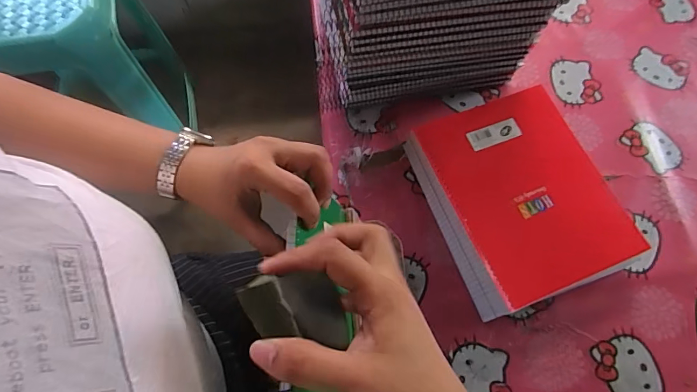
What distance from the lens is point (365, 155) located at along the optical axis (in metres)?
0.547

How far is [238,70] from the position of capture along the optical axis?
53.56 inches

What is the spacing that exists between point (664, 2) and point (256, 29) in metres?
1.060

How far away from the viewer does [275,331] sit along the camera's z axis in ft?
0.702

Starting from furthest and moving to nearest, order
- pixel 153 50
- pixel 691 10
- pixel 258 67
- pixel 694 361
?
pixel 258 67, pixel 153 50, pixel 691 10, pixel 694 361

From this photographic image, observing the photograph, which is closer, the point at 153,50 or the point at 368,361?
the point at 368,361

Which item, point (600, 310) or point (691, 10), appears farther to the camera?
point (691, 10)

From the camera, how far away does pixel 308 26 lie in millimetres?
1289

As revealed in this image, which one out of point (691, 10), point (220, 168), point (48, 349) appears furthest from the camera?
point (691, 10)

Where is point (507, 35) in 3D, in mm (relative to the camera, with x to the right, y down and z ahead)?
(198, -201, 506)

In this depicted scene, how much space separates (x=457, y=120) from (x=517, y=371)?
12.32 inches

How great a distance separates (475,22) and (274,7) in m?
0.963

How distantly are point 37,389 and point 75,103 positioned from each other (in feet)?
0.849

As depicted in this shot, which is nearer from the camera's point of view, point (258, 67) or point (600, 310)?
point (600, 310)

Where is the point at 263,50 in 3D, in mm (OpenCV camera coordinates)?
(-281, -482, 1341)

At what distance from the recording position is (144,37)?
1191 millimetres

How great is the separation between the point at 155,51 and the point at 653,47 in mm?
1218

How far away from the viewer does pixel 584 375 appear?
0.465m

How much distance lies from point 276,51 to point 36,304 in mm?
1268

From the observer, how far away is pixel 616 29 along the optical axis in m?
0.652

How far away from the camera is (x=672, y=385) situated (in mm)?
463

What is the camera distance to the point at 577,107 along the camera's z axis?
598 mm

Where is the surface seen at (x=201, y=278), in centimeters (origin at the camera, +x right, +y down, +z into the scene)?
(-17.4, 9.8, 47.8)
